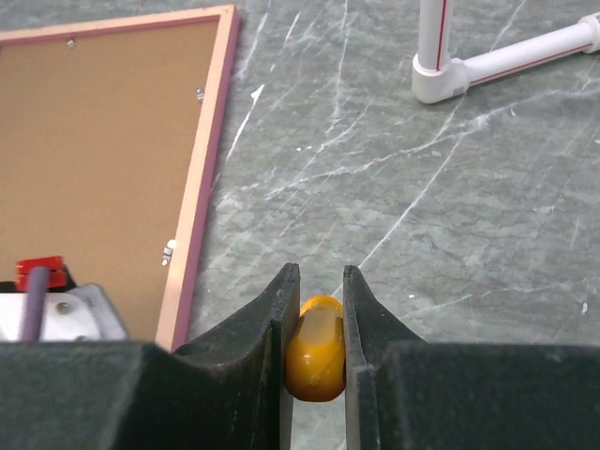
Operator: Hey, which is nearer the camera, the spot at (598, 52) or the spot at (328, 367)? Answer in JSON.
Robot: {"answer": "spot at (328, 367)"}
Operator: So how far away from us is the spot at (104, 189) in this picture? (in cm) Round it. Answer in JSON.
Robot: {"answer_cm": 43}
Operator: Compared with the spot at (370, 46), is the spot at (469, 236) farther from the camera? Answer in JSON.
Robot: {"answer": false}
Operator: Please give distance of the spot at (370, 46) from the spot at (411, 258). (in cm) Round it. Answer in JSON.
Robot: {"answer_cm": 25}
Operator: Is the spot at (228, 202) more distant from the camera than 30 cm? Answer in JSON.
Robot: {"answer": true}
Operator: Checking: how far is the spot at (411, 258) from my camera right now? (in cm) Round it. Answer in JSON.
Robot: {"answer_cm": 33}
